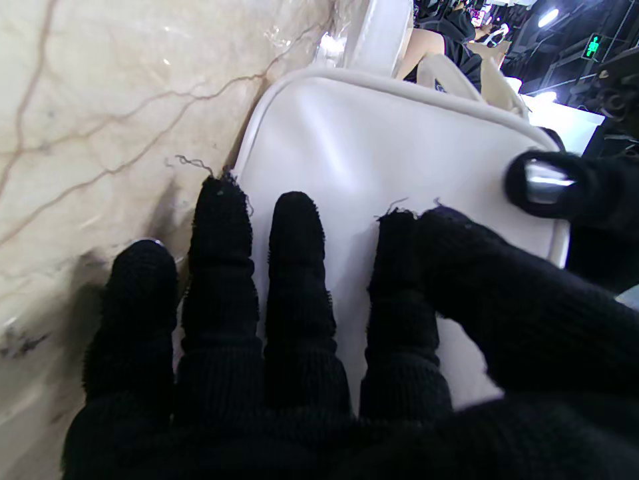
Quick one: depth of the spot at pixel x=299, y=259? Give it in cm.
roughly 12.0cm

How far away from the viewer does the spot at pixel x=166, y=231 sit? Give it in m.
roughly 0.123m

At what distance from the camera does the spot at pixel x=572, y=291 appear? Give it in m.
roughly 0.065m

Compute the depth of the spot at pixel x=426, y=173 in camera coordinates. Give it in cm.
roughly 14.9cm

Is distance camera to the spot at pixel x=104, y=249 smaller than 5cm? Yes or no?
no

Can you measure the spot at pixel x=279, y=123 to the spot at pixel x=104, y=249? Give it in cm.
roughly 8.5cm

